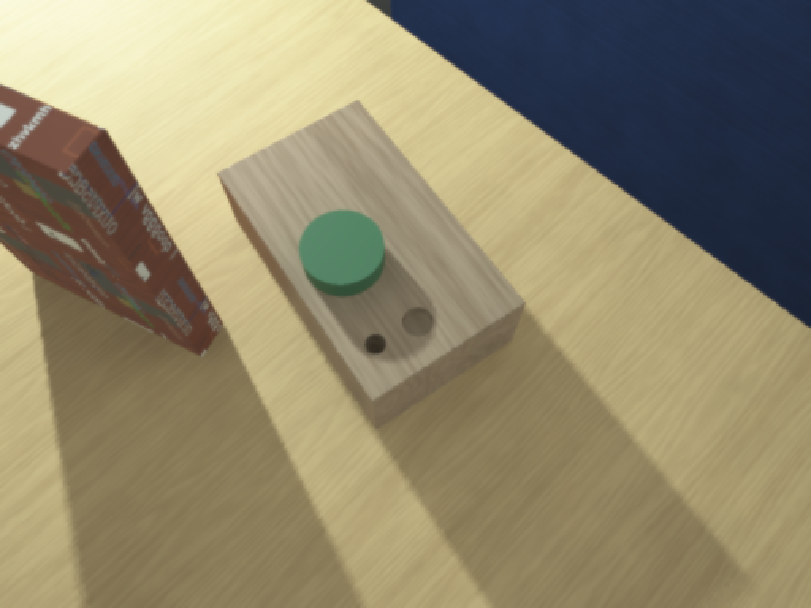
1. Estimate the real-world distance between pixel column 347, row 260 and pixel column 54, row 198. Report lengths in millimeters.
About 129 millimetres.
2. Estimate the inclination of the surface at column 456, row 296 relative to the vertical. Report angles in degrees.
About 90 degrees.
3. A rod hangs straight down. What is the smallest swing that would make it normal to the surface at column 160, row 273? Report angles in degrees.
About 90 degrees.
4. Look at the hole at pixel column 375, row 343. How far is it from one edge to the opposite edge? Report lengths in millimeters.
About 10 millimetres.
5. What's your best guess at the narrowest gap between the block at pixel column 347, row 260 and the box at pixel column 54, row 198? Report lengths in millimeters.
About 38 millimetres.
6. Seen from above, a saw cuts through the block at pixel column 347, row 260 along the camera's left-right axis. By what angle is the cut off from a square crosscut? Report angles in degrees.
About 34 degrees.
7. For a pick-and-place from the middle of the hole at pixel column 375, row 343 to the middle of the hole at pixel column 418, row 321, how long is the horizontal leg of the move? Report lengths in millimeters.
About 23 millimetres.
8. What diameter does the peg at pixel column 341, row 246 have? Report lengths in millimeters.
About 41 millimetres.
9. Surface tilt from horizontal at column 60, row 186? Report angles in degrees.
About 90 degrees.
